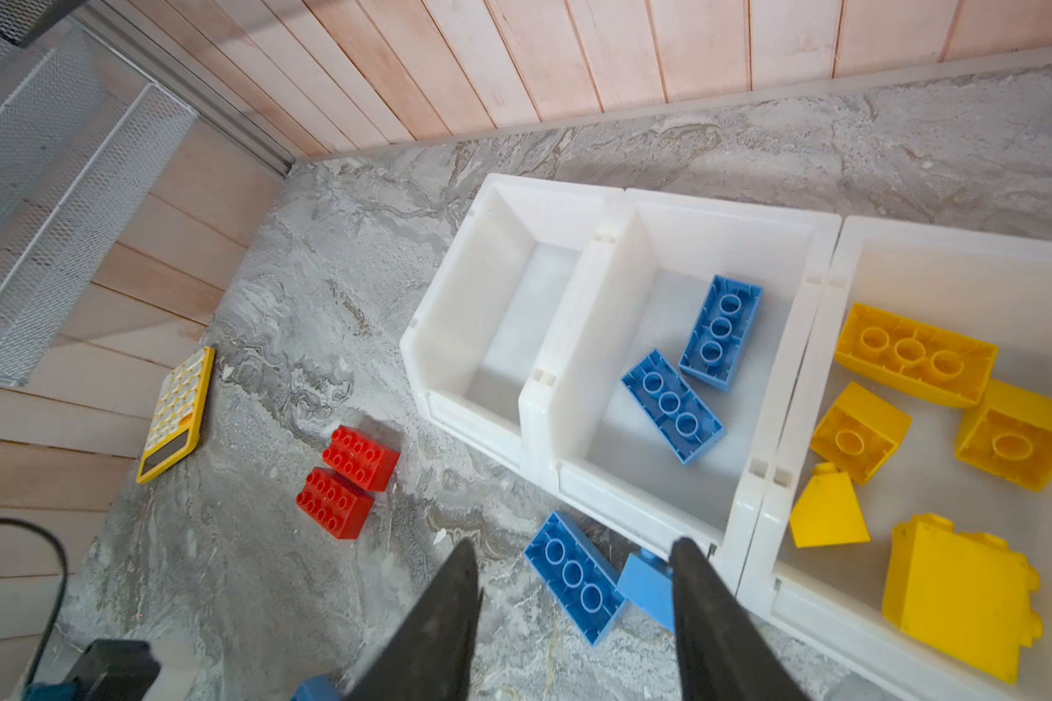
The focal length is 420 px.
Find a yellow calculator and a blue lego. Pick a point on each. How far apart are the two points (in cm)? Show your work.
Yellow calculator: pixel (173, 437), depth ≈ 47.7 cm
Blue lego: pixel (733, 299), depth ≈ 27.0 cm
Gap across the image ≈ 57.3 cm
Depth gap = 47.7 - 27.0 = 20.7 cm
Total distance = √(gap across the image² + depth gap²) = √(57.3² + 20.7²) = 60.9 cm
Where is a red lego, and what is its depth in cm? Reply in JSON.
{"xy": [353, 453], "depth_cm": 35.5}
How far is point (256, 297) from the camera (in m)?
0.548
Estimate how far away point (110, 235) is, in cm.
44.8
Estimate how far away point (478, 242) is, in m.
0.322
